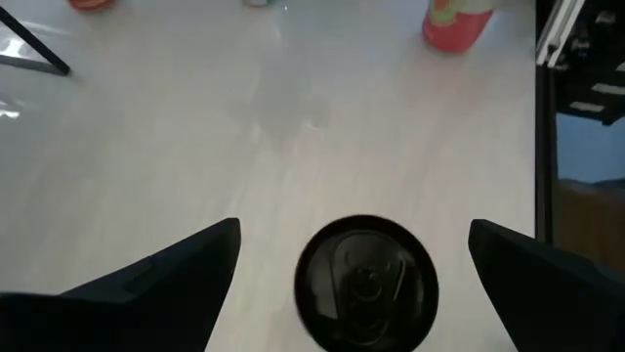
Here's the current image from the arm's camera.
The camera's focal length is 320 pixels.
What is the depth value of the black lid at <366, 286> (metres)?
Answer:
0.119
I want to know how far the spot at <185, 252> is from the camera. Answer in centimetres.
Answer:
7.9
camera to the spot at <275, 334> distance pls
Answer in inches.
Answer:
10.0
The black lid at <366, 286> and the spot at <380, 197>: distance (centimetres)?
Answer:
18.5
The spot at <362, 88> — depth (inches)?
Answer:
13.5
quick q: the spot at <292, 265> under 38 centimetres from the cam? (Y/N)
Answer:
Y
